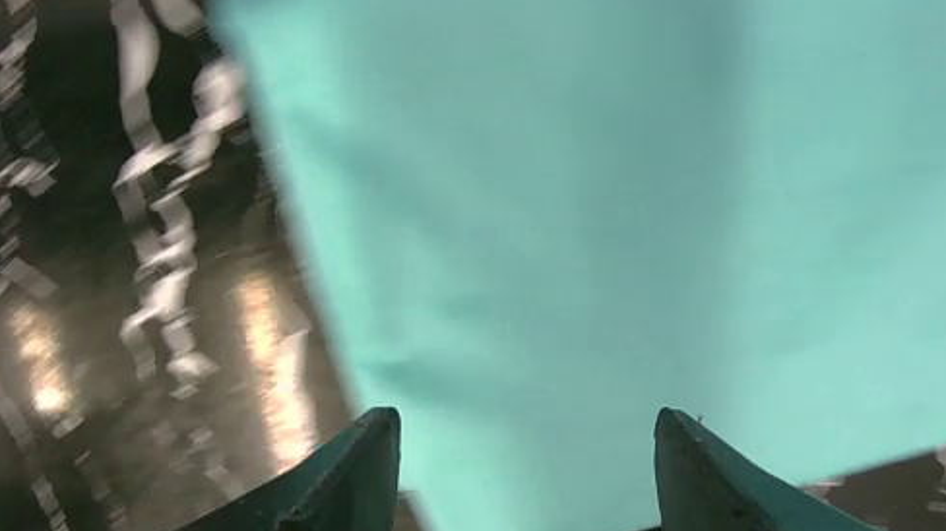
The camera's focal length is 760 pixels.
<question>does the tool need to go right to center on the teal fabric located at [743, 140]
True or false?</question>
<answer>true</answer>
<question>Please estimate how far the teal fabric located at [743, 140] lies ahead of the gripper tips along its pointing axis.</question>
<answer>Still 4.8in.</answer>
